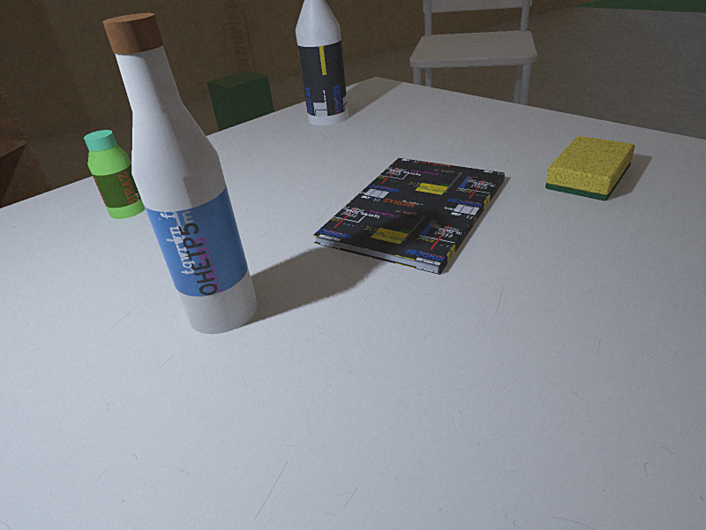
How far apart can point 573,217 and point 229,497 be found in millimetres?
406

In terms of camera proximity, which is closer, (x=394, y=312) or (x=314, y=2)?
(x=394, y=312)

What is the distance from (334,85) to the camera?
2.470 feet

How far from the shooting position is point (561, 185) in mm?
536

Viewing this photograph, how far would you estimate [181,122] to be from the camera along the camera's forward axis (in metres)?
0.322

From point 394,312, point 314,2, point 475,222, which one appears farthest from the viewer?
point 314,2

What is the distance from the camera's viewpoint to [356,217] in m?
0.517

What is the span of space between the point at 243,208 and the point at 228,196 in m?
0.218

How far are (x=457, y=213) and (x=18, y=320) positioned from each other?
0.427 m

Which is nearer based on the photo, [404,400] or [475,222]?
[404,400]

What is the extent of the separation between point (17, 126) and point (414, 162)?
3.632ft

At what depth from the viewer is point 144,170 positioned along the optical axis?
325mm

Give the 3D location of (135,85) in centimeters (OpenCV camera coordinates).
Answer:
(-13.4, -11.1, 30.3)

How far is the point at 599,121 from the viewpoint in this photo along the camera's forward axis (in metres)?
0.695

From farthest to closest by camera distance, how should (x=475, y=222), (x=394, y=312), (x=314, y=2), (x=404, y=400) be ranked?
(x=314, y=2) → (x=475, y=222) → (x=394, y=312) → (x=404, y=400)

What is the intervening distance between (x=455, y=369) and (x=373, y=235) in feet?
0.588

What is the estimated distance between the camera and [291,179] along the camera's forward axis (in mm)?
632

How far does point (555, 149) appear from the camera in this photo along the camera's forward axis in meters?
0.632

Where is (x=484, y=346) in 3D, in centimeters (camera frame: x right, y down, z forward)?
(9.8, 6.1, 36.5)

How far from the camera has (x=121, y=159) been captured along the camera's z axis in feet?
1.829

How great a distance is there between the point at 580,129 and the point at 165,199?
578 millimetres

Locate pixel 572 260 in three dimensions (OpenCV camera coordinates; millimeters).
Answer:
(197, -4, 440)
